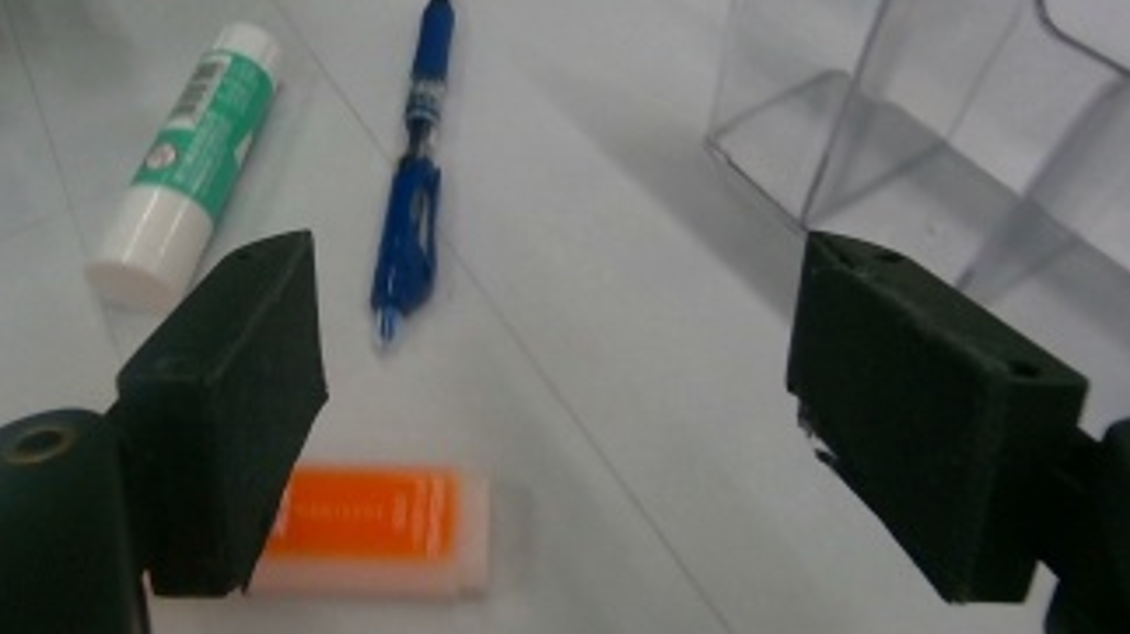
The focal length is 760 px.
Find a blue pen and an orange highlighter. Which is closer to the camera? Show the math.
Blue pen: at (411, 253), depth ≈ 20.4 cm
Orange highlighter: at (379, 530), depth ≈ 15.3 cm
Depths: 15.3 < 20.4
Closer to the camera: orange highlighter
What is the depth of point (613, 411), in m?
0.181
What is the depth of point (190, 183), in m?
0.209
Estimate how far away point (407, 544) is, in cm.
15.2
